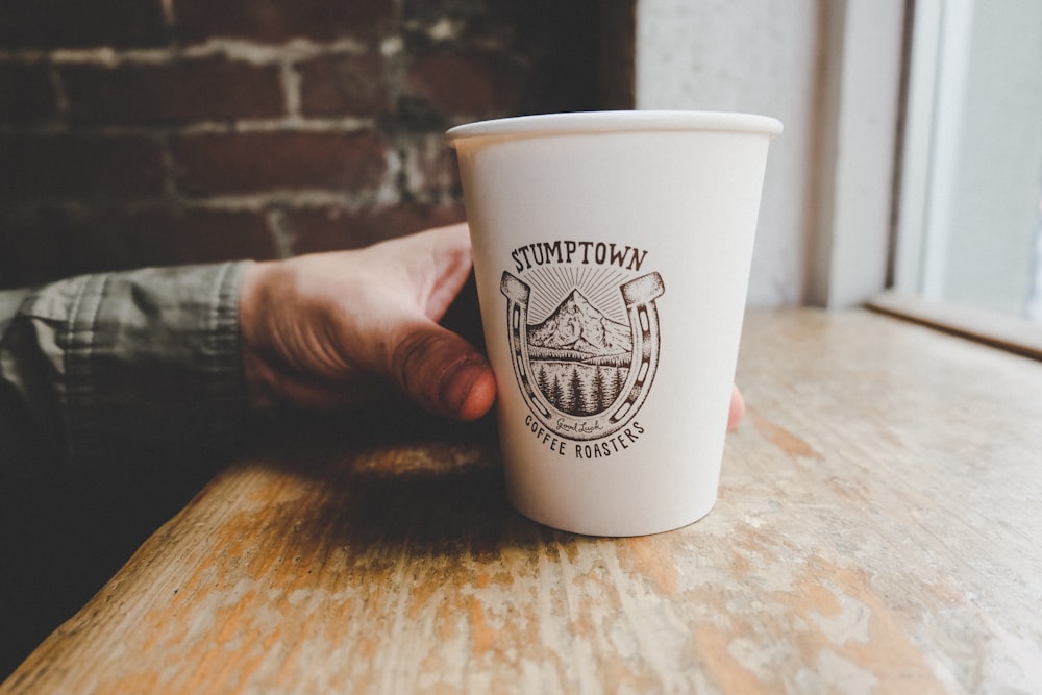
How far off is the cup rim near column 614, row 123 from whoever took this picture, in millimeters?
234 mm.
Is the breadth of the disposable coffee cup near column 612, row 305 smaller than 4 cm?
No.
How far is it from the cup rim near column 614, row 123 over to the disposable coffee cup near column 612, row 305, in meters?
0.052 m.
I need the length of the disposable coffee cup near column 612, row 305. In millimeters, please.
128 mm.
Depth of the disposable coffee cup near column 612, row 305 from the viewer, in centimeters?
24.7 cm.
